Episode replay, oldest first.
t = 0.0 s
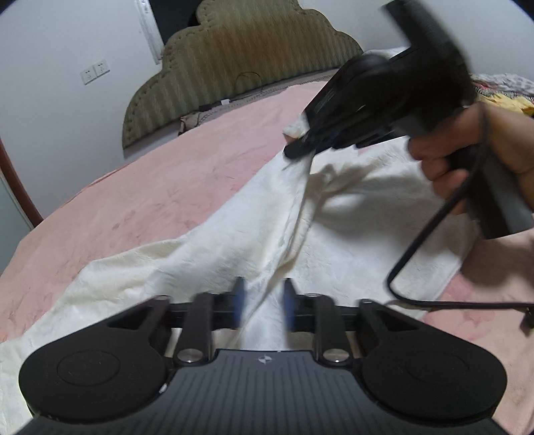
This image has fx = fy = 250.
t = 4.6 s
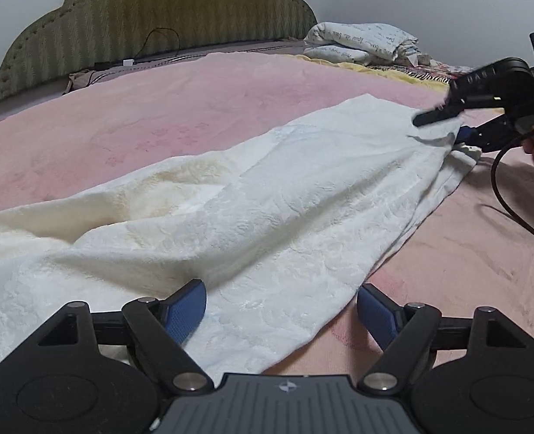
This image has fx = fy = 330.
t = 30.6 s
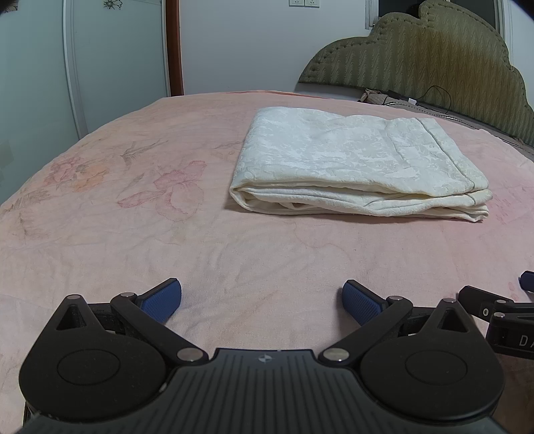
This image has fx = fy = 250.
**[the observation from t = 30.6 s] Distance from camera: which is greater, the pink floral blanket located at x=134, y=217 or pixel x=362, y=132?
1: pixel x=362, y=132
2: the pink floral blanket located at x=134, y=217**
1

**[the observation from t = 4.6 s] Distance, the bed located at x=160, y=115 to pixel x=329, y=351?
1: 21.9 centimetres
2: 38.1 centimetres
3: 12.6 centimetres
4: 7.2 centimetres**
2

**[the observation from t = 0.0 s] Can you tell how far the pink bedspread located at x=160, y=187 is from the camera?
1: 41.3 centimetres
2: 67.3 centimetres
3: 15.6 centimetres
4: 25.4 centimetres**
1

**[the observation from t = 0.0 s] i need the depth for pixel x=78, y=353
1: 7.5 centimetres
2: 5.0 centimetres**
2

